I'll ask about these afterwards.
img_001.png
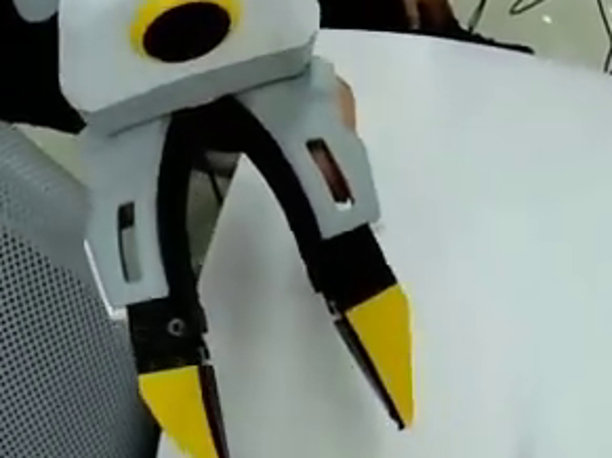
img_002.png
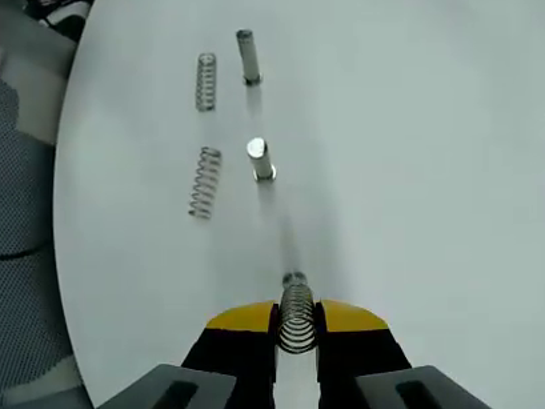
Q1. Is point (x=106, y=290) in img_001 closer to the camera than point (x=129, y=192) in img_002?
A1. Yes

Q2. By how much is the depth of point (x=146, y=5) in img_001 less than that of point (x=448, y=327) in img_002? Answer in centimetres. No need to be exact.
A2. 9 cm

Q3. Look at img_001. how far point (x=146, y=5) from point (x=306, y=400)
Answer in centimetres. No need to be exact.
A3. 21 cm

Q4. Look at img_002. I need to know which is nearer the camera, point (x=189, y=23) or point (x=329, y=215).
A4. Point (x=329, y=215)

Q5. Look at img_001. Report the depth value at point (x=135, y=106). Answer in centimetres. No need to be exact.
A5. 12 cm

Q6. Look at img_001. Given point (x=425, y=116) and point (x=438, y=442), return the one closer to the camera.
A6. Point (x=438, y=442)

